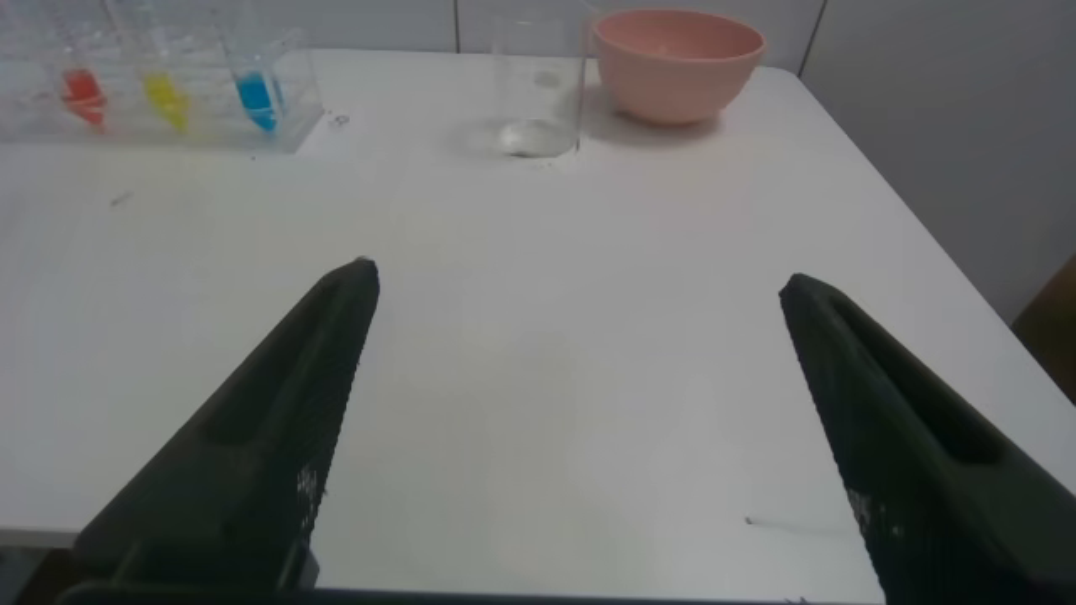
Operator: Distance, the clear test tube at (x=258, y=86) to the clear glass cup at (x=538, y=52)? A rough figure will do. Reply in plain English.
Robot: Straight line: 217 mm.
